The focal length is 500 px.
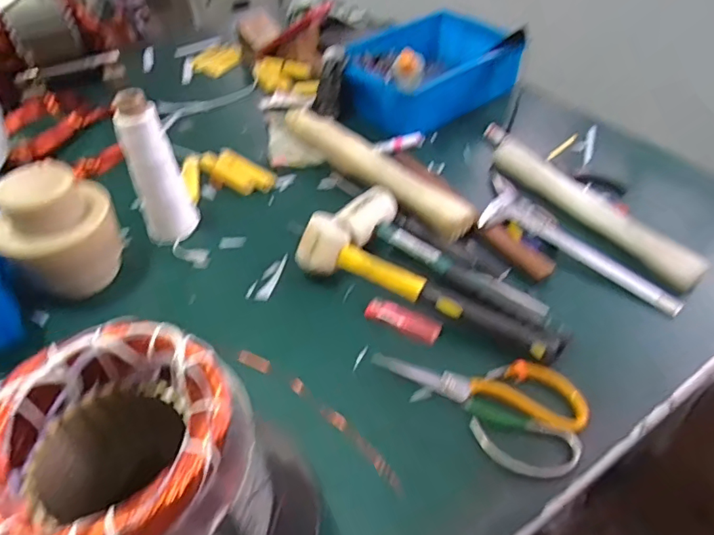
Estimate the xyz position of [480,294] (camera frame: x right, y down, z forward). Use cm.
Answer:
(12.7, 2.7, 51.5)

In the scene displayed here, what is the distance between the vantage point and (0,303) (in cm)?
49.4

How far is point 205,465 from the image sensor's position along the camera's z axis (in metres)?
0.246

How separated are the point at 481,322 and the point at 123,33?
4.848 feet

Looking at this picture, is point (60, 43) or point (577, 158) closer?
point (577, 158)

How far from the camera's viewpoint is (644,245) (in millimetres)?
563

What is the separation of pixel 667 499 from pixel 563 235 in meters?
0.763

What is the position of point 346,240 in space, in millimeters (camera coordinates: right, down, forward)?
(-11, -30, 548)

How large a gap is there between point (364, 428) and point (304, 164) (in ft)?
1.327

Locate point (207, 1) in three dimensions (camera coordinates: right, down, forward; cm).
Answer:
(-68.1, -121.4, 227.1)

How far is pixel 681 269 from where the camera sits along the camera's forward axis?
1.762ft

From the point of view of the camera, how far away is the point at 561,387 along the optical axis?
452mm

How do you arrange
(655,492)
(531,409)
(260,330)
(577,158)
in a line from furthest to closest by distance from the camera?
(655,492) > (577,158) > (260,330) > (531,409)

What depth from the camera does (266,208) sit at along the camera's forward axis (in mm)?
658

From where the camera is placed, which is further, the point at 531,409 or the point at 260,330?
the point at 260,330

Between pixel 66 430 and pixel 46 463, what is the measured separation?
22 mm

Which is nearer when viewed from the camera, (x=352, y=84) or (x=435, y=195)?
(x=435, y=195)

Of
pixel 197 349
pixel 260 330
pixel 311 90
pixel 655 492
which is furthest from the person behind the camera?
pixel 655 492

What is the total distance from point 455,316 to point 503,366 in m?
0.066

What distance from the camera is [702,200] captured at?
2.486ft

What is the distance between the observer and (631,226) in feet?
1.915

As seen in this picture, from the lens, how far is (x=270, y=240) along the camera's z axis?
606mm

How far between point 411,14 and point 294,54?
129.2cm
